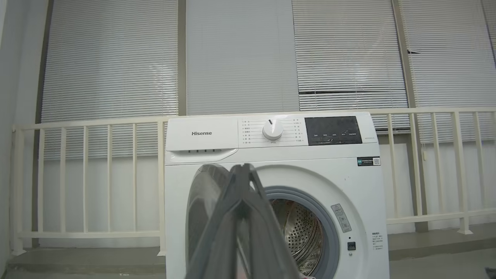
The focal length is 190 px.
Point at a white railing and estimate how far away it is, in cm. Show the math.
Location: (37, 235)
Opposite edges: (104, 120), (104, 238)
Apparent size = 238 − 120 = 118 px
Physical size ≈ 72.5 cm
Distance = focal length × physical size ÷ apparent size = 190 × 72.5 ÷ 118 = 116.7 cm
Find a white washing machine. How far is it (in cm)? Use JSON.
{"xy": [310, 151], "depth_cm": 49.2}
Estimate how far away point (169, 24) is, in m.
1.293
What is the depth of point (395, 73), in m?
1.267
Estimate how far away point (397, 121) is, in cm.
118.7
